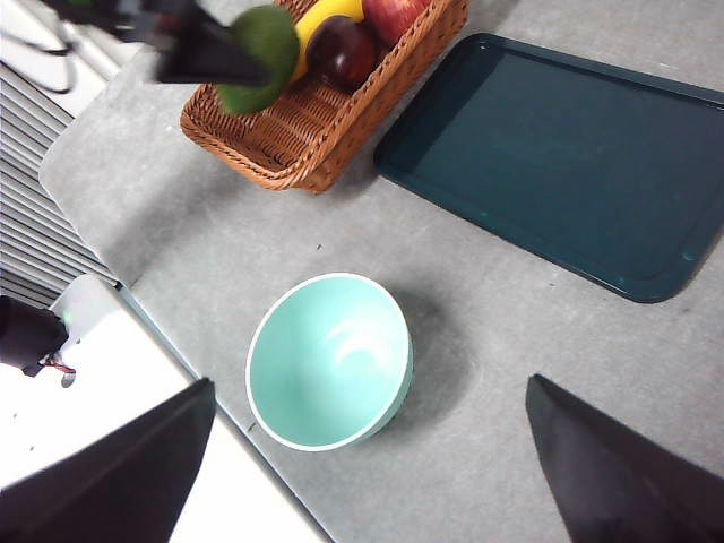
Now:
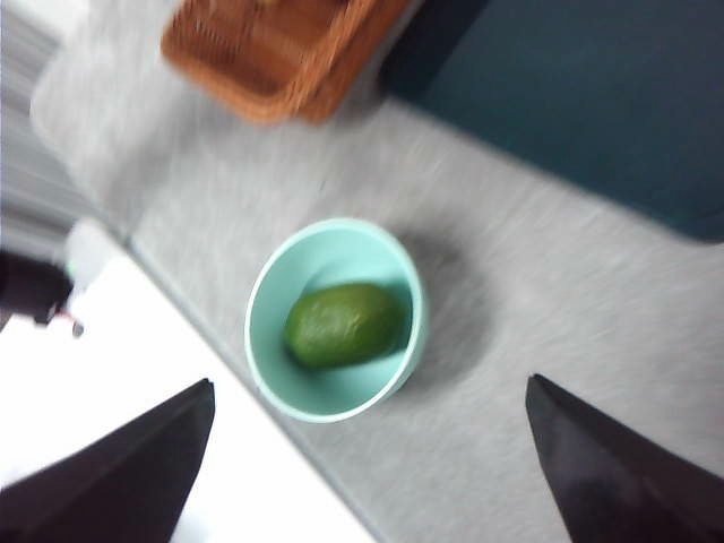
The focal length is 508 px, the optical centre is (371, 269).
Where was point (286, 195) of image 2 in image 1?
[284, 254]
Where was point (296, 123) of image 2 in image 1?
[298, 194]
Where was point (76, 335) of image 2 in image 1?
[65, 386]
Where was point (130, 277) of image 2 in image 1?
[127, 327]
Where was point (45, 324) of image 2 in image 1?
[34, 375]
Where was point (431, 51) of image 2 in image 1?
[417, 141]
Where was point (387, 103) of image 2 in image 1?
[378, 181]
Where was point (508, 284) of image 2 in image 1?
[482, 335]
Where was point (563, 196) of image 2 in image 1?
[528, 262]
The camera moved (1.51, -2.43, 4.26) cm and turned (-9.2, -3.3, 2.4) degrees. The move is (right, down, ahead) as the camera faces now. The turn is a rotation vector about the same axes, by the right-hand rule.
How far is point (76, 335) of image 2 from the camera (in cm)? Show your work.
Same point in image 1: (65, 386)
Lens distortion: small
With the camera's turn undone = (65, 386) rotated by (9.2, 3.3, -2.4) degrees = (114, 311)
Shift in x = 114 − 76 = 38 px
Pixels from centre = 114 − 371 = -257 px
Depth = (focal length × move right − pixels from centre × move ahead) / shift = (508 × 1.51 − (-257) × 4.26) / 38 = (767.08 − (-1094.82)) / 38 = 1861.9 / 38 = 49.0 cm
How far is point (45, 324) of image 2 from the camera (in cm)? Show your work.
Same point in image 1: (34, 375)
Lens distortion: small
With the camera's turn undone = (34, 375) rotated by (9.2, 3.3, -2.4) degrees = (84, 302)
Shift in x = 84 − 45 = 39 px
Pixels from centre = 84 − 371 = -287 px
Depth = (focal length × move right − pixels from centre × move ahead) / shift = (508 × 1.51 − (-287) × 4.26) / 39 = (767.08 − (-1222.62)) / 39 = 1989.7 / 39 = 51.0 cm
